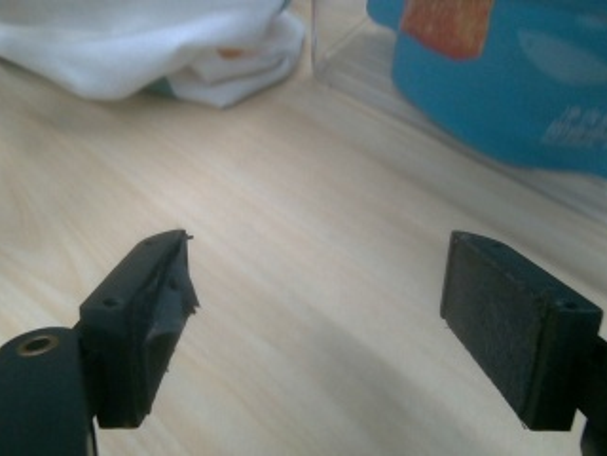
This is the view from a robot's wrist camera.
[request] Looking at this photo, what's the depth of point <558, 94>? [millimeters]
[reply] Maybe 151 millimeters.
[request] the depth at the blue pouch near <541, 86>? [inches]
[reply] About 6.0 inches from the camera.
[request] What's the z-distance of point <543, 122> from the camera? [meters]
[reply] Roughly 0.162 meters.
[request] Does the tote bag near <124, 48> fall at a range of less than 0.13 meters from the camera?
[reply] no
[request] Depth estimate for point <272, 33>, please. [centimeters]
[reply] Close to 19.9 centimeters.
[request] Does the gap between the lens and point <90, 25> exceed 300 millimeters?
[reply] no
